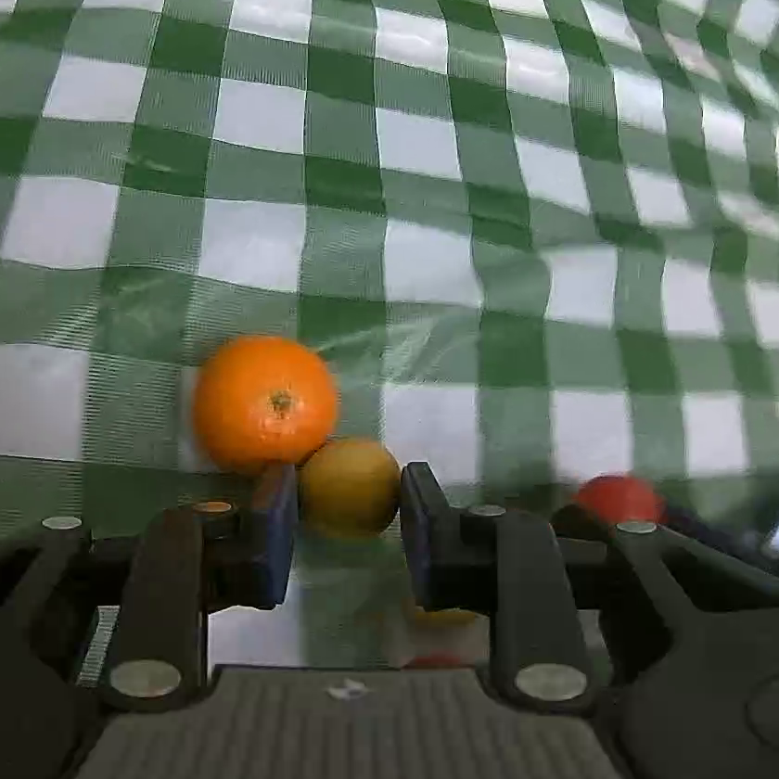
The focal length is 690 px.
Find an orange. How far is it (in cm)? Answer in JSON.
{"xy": [265, 393], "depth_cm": 16.9}
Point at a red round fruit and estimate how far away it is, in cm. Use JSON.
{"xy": [615, 497], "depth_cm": 17.7}
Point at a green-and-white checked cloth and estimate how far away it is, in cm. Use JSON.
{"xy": [636, 75], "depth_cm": 31.7}
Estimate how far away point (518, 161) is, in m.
0.27
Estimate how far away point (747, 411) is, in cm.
25.1
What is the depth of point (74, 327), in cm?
18.3
